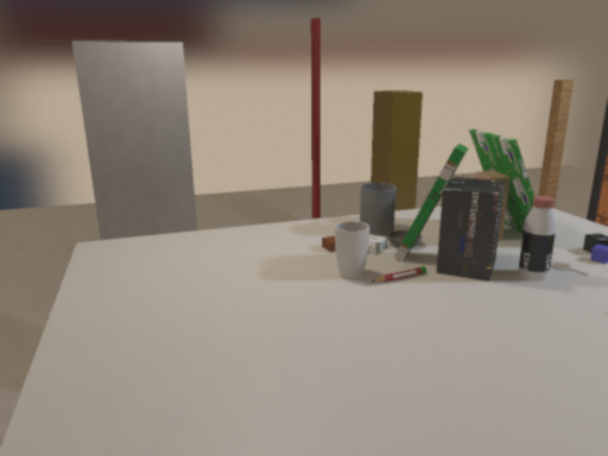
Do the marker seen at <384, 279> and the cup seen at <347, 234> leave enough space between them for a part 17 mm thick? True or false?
true
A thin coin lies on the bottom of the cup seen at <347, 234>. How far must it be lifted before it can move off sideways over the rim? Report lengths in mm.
about 77 mm
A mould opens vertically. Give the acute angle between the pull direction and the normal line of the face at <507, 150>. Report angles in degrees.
about 65 degrees
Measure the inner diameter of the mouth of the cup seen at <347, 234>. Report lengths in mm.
about 53 mm
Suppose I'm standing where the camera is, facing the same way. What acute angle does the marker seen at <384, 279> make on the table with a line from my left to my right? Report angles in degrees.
about 26 degrees
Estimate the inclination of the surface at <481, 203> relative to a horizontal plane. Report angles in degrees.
about 90 degrees
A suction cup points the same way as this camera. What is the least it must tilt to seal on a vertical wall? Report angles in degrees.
about 18 degrees
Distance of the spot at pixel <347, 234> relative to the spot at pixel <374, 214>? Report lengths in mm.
about 224 mm
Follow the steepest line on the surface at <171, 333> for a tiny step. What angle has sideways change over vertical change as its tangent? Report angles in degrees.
about 90 degrees
